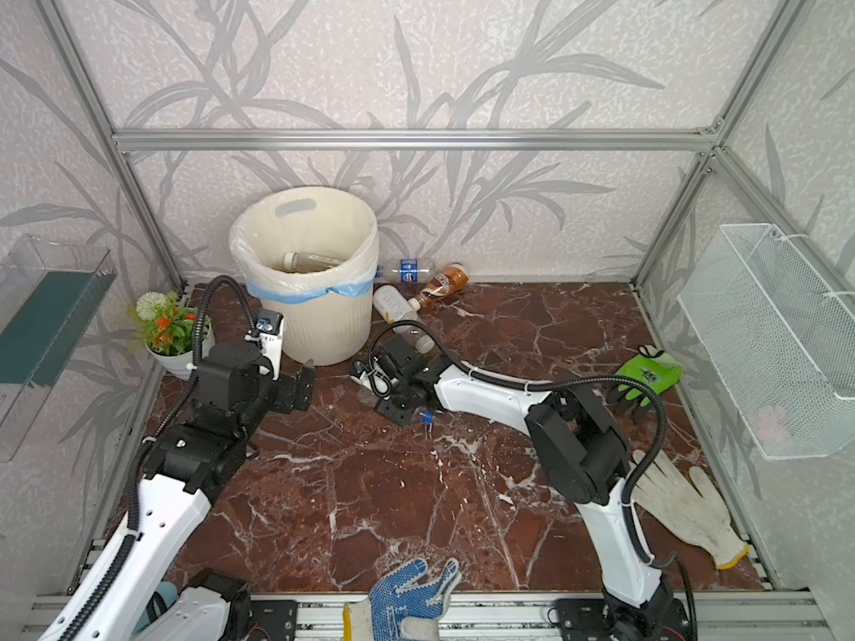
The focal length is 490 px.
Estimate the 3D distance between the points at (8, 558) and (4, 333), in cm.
33.8
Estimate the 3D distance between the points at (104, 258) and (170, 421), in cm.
36.0
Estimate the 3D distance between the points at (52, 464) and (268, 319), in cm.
51.9
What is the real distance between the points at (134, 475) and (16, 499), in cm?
42.1
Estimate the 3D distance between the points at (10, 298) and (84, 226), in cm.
23.5
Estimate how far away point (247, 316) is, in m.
0.618
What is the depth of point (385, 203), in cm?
112.1
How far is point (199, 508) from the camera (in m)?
0.489
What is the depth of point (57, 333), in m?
0.656
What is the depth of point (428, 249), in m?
1.226
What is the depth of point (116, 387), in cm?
100.8
